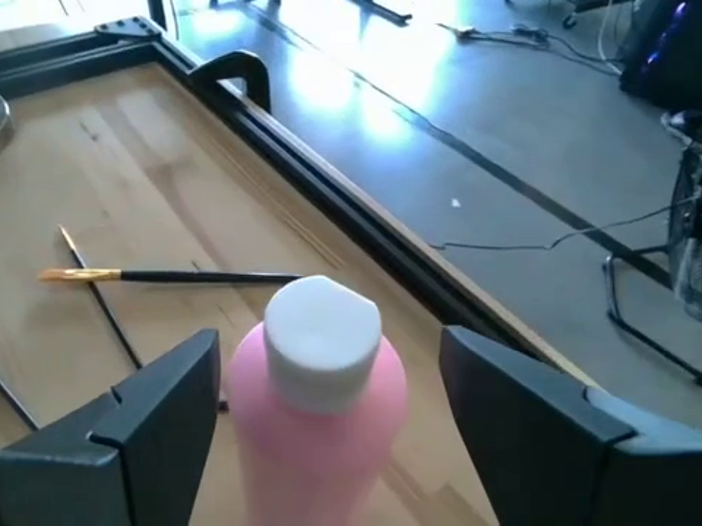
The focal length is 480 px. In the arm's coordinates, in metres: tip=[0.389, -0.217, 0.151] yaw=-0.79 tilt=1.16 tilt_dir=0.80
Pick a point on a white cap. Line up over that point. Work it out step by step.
White cap: pixel (322, 333)
Where the gripper would land: (340, 343)
Error right in the picture ≈ -0.004 m
Error up in the picture ≈ -0.001 m
Picture right, in the arm's axes = (cos(yaw), sin(yaw)) = (cos(-0.79), sin(-0.79)) = (0.704, -0.710)
Picture up, in the arm's axes = (-sin(yaw), cos(yaw)) = (0.710, 0.704)
Move = error right × picture right + error up × picture up = -0.004 × (0.704, -0.710) + (-0.001) × (0.710, 0.704) = (-0.004, 0.002) m
Target = tip + move = (0.389, -0.217) + (-0.004, 0.002) = (0.385, -0.215) m
Length of the move = √((-0.004)² + 0.002²) = 0.004 m
Lined up before the move (within 0.02 m)? 0.004 < 0.02, so yes
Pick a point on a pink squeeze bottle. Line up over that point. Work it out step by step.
Pink squeeze bottle: pixel (316, 373)
Where the gripper would land: (340, 343)
Error right in the picture ≈ -0.006 m
Error up in the picture ≈ -0.009 m
Picture right, in the arm's axes = (cos(yaw), sin(yaw)) = (cos(-0.79), sin(-0.79)) = (0.704, -0.710)
Picture up, in the arm's axes = (-sin(yaw), cos(yaw)) = (0.710, 0.704)
Move = error right × picture right + error up × picture up = -0.006 × (0.704, -0.710) + (-0.009) × (0.710, 0.704) = (-0.011, -0.002) m
Target = tip + move = (0.389, -0.217) + (-0.011, -0.002) = (0.378, -0.219) m
Length of the move = √((-0.011)² + (-0.002)²) = 0.011 m
Lined up before the move (within 0.02 m)? 0.011 < 0.02, so yes
